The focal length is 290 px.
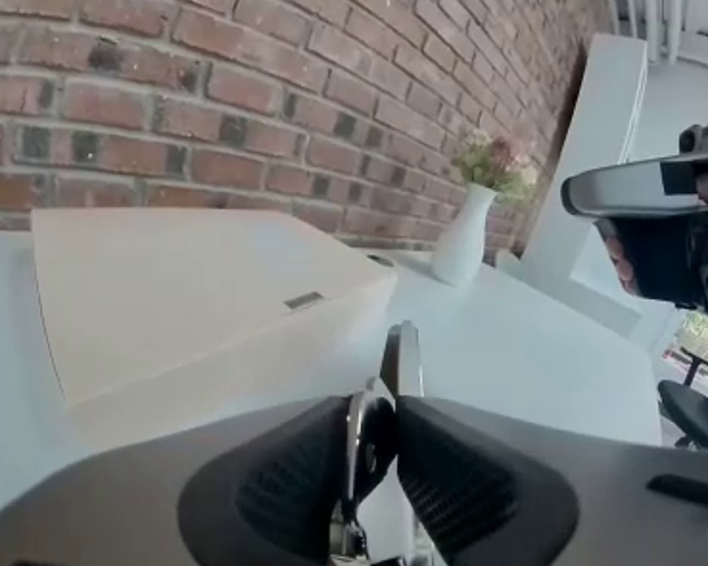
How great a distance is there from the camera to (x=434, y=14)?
0.469 metres

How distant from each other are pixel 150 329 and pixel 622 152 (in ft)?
5.235

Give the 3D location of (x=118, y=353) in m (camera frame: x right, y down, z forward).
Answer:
(-0.125, 0.040, 0.131)

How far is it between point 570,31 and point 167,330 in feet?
5.793

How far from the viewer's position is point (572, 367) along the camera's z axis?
1.270ft

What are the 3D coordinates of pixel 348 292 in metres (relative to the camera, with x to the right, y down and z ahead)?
(-0.005, 0.009, 0.271)

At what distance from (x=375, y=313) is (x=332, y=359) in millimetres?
86

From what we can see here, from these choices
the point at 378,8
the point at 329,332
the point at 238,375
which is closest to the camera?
the point at 238,375

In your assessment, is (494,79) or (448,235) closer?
(448,235)

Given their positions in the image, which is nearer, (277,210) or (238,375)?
(238,375)

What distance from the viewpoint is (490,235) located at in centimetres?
113.1

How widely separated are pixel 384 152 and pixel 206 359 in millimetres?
560

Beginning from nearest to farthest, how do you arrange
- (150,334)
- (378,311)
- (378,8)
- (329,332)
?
(150,334)
(329,332)
(378,311)
(378,8)

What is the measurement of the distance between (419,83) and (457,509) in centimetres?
70.3

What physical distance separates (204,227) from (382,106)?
43.1 cm

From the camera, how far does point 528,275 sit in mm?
1237

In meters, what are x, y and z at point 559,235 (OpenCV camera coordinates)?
(0.934, -0.206, 1.132)

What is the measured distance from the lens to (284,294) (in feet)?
0.770

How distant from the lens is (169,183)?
0.369m

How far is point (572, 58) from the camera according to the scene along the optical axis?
95.9cm

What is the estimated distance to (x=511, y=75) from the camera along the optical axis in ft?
2.396

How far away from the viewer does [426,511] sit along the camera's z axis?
90 mm

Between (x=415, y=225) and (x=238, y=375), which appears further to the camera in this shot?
(x=415, y=225)
